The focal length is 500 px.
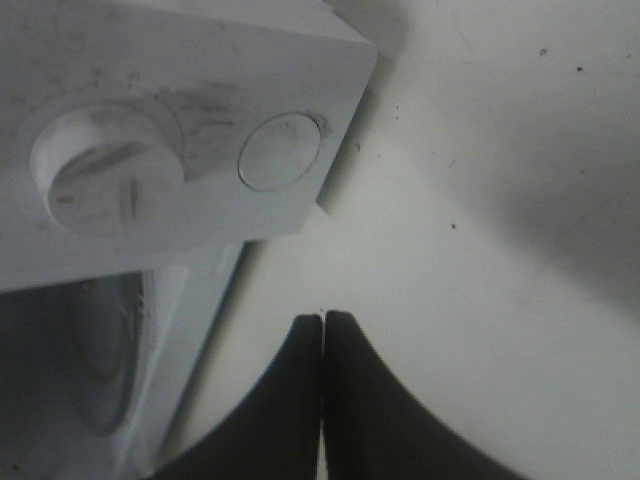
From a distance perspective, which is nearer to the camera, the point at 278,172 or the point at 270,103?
the point at 270,103

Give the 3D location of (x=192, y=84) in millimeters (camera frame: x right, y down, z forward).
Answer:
(-37, -40, 148)

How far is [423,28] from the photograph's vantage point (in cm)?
18.8

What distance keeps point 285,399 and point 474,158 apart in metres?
0.125

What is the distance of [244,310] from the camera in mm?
312

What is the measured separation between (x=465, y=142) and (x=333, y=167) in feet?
0.239

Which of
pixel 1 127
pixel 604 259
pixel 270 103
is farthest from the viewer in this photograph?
pixel 270 103

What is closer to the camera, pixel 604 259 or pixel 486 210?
pixel 604 259

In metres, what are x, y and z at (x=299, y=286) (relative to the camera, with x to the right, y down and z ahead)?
(-0.011, 0.035, 0.265)

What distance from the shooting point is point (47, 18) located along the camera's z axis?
117 mm

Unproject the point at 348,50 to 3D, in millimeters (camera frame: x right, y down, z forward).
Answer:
(10, -59, 174)

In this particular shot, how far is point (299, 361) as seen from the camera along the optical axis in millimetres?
92

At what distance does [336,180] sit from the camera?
0.235 meters

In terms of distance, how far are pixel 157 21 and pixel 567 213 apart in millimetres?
130

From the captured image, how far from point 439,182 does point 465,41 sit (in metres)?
0.050

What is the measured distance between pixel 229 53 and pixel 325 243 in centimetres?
11.8

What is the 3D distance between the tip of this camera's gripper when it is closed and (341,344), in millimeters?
23

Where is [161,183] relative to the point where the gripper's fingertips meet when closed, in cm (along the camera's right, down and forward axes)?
(-4.6, -4.2, 2.4)

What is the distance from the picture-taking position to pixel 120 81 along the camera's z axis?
135 millimetres

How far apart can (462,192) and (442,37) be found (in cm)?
5.7

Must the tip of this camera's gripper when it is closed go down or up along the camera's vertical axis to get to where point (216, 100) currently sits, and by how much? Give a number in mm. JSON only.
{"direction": "up", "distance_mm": 69}

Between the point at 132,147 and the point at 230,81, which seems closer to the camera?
the point at 132,147

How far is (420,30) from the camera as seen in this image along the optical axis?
0.190 metres

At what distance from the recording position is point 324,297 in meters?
0.250

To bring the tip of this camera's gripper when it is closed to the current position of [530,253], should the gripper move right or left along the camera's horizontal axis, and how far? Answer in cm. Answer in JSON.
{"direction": "right", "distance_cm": 6.9}

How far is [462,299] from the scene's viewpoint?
186 millimetres

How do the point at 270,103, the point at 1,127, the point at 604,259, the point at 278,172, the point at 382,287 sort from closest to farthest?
the point at 1,127
the point at 604,259
the point at 270,103
the point at 278,172
the point at 382,287
